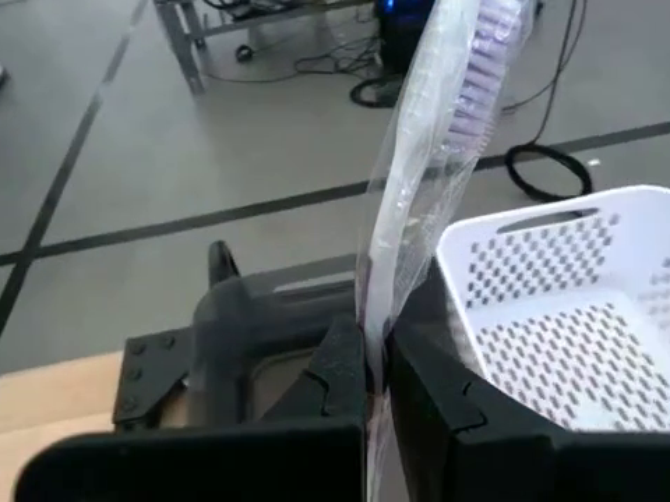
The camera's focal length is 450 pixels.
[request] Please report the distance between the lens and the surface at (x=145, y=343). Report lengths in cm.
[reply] 30.8 cm
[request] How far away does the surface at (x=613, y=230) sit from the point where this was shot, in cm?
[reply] 27.6 cm
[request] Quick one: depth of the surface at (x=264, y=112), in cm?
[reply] 221.5 cm
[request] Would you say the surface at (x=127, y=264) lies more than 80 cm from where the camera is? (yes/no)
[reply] yes
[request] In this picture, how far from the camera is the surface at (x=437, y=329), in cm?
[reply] 23.2 cm
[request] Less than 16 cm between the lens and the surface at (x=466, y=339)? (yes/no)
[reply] no
